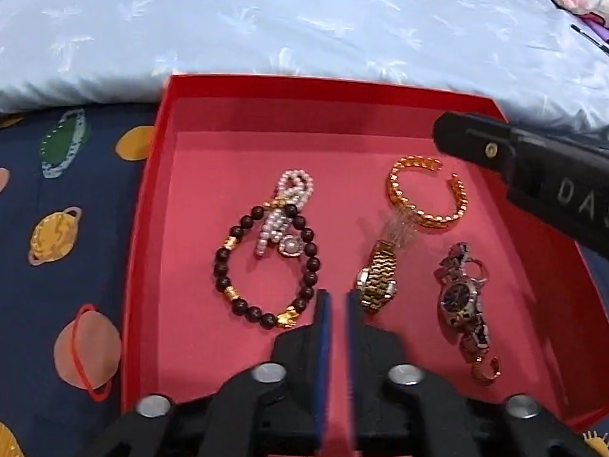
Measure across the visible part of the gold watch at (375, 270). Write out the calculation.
Real size: about 3.9 cm
Opposite edges: (375, 243), (375, 311)
Apparent size = 311 - 243 = 68 px
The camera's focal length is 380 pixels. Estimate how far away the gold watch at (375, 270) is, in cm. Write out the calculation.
Depth = focal length * real size / apparent size = 380 * 3.9 / 68 = 21.8 cm
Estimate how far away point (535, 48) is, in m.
0.43
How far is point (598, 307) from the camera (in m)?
0.17
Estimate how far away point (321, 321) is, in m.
0.10
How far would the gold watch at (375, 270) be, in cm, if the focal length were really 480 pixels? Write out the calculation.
Depth = focal length * real size / apparent size = 480 * 3.9 / 68 = 27.5 cm
